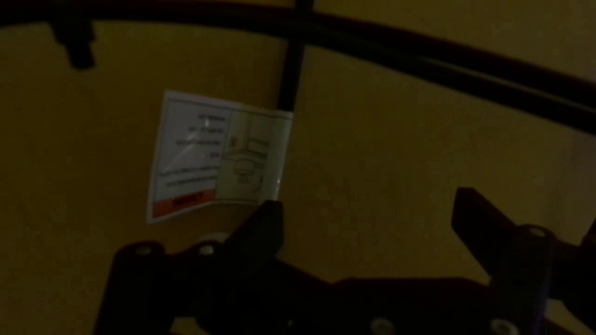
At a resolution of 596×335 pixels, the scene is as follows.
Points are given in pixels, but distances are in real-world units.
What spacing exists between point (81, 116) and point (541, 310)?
0.16 meters

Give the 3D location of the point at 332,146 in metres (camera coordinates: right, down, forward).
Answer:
(0.016, -0.011, 0.165)

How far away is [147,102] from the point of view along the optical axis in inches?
5.49

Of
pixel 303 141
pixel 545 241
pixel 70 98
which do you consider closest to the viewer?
pixel 545 241

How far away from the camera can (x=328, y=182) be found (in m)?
0.17

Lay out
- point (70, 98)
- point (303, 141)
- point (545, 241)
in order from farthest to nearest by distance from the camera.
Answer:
point (303, 141), point (70, 98), point (545, 241)

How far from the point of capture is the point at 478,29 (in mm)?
177

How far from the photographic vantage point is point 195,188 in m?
0.15

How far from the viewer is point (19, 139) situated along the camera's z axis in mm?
129

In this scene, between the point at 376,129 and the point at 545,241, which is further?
the point at 376,129

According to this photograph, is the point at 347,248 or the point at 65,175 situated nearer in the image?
the point at 65,175

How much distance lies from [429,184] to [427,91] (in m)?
0.05

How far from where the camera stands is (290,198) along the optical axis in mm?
164

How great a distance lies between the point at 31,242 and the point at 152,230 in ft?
0.15

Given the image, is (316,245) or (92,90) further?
(316,245)

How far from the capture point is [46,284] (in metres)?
0.14

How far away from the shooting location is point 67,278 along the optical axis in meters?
0.14

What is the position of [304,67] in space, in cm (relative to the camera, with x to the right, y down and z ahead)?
(0.2, -4.6, 15.5)

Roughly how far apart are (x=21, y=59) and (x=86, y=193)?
54 mm

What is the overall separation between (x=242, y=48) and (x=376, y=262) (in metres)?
0.13

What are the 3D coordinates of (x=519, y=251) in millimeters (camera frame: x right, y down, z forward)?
(64, 24, 100)

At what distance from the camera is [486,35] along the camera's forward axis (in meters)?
0.18

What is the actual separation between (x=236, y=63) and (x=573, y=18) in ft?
0.63
